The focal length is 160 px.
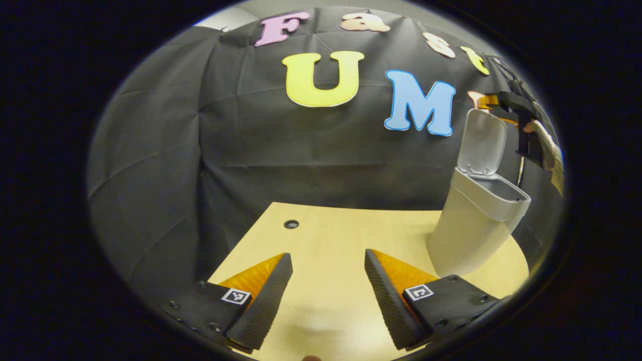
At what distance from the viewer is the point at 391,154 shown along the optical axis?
2.132ft

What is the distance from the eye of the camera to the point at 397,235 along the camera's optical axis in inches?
20.78

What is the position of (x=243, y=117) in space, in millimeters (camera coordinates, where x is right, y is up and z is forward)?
(-387, 373, 649)

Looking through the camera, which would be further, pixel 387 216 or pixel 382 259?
pixel 387 216

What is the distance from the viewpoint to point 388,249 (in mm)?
463

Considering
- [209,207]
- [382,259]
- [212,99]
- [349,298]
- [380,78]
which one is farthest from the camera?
[209,207]

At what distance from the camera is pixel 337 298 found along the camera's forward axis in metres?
0.303

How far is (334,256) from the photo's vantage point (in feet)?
1.472

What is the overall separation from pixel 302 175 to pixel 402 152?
47.3cm

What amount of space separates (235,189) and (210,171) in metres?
0.219

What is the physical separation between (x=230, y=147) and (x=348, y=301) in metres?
0.878

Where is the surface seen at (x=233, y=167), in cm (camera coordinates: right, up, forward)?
(-47.8, 10.5, 75.9)

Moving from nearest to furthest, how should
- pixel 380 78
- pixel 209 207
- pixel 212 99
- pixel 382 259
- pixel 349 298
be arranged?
pixel 382 259 < pixel 349 298 < pixel 380 78 < pixel 212 99 < pixel 209 207

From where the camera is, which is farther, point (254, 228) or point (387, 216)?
point (387, 216)

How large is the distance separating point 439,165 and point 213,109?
4.034ft

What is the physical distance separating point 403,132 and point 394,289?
70.3 centimetres

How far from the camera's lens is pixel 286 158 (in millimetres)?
711

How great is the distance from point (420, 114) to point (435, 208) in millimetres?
568

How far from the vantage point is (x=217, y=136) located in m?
0.697

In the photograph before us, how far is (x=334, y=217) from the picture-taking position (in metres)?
0.649

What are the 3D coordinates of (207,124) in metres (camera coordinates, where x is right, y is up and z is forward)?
(-0.655, 0.392, 0.672)

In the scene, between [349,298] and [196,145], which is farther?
[196,145]

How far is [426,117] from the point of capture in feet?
1.836
